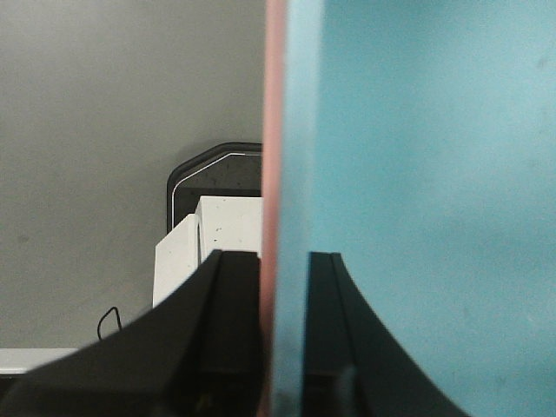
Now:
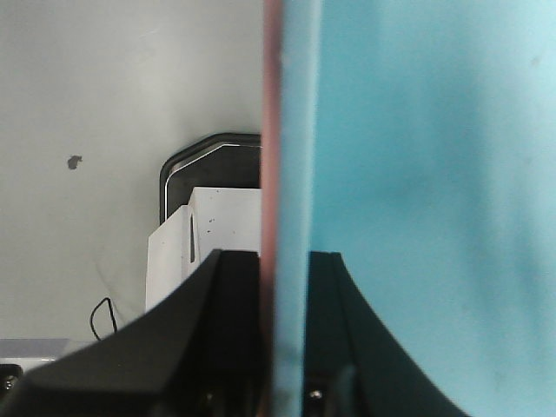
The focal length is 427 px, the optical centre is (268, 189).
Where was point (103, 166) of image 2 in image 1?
[111, 175]
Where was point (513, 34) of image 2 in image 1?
[516, 41]
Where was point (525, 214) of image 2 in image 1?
[530, 218]
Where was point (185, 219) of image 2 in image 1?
[192, 228]
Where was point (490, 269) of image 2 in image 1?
[496, 274]
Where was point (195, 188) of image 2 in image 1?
[201, 197]
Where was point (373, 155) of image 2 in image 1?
[379, 160]
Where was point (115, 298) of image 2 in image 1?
[123, 307]
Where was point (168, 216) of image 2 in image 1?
[174, 225]
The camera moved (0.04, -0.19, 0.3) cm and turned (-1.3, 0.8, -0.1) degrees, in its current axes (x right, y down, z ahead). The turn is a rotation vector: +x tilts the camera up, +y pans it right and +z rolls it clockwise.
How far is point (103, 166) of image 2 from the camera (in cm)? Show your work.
Same point in image 1: (111, 175)
Lens distortion: small
Corrected for the turn = (111, 175) rotated by (1.3, -0.8, 0.1) degrees = (104, 165)
Disparity in x = 104 - 103 = 1 px, too small to triangulate
Estimated depth ≈ 96.5 cm
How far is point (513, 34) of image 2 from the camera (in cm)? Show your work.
Same point in image 1: (516, 41)
Lens distortion: small
Corrected for the turn = (516, 41) rotated by (1.3, -0.8, 0.1) degrees = (510, 32)
Disparity in x = 510 - 513 = -3 px, too small to triangulate
Estimated depth ≈ 16.9 cm
